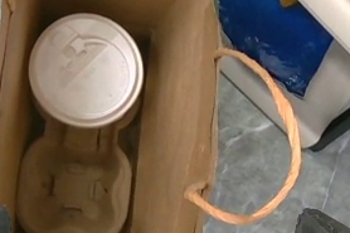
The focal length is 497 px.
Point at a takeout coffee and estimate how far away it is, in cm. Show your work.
Location: (84, 71)
Edge pixels: (86, 14), (86, 127)
Apparent size = 127 - 14 = 113 px
Actual size ≈ 8.8 cm
Distance = focal length · actual size / apparent size = 497 · 8.8 / 113 = 38.7 cm
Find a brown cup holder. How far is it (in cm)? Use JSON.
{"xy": [76, 194], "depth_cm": 49.7}
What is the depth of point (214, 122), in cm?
28.7
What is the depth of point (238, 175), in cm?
56.2
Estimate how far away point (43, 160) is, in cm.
47.9
